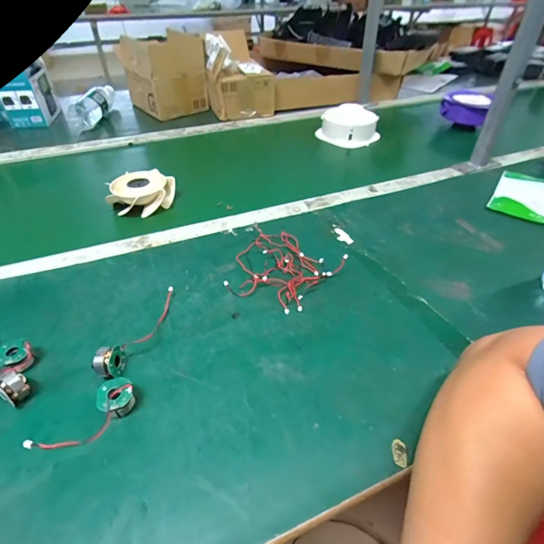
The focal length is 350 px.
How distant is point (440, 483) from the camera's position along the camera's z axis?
0.238 meters

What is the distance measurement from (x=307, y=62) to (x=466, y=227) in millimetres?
816

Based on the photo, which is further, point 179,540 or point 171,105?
point 171,105

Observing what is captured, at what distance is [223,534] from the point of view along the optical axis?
26.1 centimetres

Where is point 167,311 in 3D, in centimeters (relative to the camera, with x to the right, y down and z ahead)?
(-12.8, 4.8, 42.7)

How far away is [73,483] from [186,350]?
0.149 m

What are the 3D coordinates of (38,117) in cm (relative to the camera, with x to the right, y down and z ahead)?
(-59.4, -39.3, 88.6)

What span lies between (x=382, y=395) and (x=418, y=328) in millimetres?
105

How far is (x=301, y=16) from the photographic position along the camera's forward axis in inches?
44.24

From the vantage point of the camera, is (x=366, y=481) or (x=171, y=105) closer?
(x=366, y=481)

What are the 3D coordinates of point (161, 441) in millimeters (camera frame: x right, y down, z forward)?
(-99, 151, 312)

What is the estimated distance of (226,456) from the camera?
30.1 cm

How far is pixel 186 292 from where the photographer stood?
454mm

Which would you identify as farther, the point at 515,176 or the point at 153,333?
the point at 515,176

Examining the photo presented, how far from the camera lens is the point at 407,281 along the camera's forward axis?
0.474 metres

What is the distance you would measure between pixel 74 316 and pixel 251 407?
248mm

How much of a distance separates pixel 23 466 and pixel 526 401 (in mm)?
400

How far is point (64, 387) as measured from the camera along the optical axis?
14.00 inches

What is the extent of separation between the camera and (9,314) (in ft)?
1.381

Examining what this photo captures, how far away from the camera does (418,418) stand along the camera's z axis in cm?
32.8

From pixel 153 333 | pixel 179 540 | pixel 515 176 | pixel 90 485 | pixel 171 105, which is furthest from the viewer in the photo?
pixel 171 105

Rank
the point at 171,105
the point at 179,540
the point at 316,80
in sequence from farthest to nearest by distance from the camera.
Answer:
the point at 316,80 → the point at 171,105 → the point at 179,540
